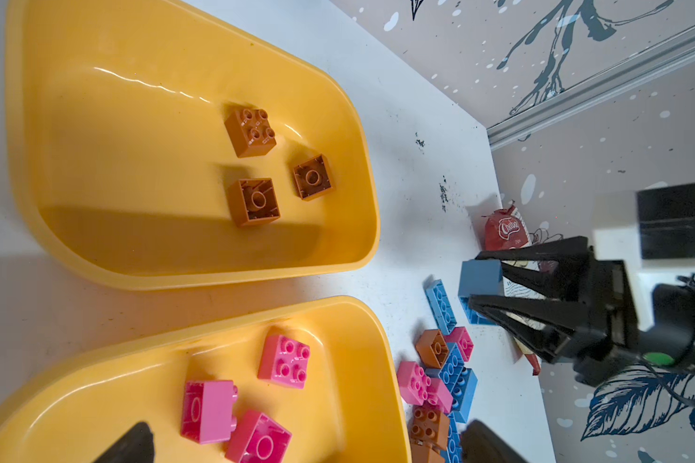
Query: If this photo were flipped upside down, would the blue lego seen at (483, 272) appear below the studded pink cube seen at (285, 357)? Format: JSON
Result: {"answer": "yes"}
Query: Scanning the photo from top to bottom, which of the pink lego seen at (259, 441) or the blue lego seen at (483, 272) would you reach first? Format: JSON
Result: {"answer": "the blue lego"}
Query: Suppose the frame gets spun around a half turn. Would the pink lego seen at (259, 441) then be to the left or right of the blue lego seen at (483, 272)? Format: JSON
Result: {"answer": "right"}
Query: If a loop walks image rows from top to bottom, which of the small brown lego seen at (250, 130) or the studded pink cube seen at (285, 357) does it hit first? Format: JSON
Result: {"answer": "the small brown lego"}
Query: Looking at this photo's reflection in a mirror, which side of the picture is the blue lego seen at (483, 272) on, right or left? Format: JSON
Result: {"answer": "left"}
